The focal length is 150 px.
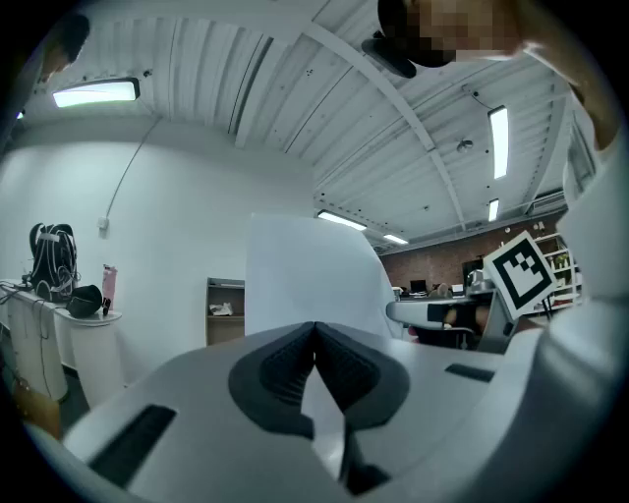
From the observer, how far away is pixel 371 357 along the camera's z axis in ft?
0.198

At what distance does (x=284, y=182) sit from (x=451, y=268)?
5.338 m

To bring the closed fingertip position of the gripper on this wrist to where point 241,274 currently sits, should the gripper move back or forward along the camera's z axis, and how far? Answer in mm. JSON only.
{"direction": "forward", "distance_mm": 1037}

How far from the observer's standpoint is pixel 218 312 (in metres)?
0.889

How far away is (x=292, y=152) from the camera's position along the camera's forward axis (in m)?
1.685

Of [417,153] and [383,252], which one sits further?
[383,252]

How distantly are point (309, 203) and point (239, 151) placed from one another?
3.192ft

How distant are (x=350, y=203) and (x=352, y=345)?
9.975 ft

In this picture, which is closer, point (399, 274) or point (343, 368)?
point (343, 368)

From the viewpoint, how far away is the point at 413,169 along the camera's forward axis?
179.7 cm

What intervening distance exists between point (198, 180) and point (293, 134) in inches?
44.28

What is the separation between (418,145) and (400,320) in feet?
7.296

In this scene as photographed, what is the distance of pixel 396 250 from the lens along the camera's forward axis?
4.938m

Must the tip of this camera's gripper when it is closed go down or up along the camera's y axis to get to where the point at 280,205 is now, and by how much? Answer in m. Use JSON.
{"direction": "up", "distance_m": 0.526}

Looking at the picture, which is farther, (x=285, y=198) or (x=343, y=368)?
(x=285, y=198)

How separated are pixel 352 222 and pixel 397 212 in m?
1.301

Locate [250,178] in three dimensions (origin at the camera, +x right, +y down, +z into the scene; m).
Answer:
(-0.646, -0.736, 1.334)

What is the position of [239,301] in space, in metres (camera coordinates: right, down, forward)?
(-0.606, 0.404, 1.089)

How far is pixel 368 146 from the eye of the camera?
154.7 cm

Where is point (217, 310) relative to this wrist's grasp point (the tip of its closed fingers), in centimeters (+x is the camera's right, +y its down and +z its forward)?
(-68.9, 36.8, 78.4)

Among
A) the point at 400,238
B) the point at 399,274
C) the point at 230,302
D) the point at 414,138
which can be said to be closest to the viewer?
the point at 230,302

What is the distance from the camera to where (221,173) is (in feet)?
3.851

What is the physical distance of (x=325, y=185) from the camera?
232.8 centimetres

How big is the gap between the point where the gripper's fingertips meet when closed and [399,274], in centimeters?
577.2

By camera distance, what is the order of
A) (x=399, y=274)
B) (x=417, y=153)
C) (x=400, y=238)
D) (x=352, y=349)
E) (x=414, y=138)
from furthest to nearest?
(x=399, y=274) > (x=400, y=238) > (x=417, y=153) > (x=414, y=138) > (x=352, y=349)

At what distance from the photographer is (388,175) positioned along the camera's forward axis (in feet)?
6.533

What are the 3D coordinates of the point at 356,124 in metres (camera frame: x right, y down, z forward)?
(0.450, -1.370, 1.273)
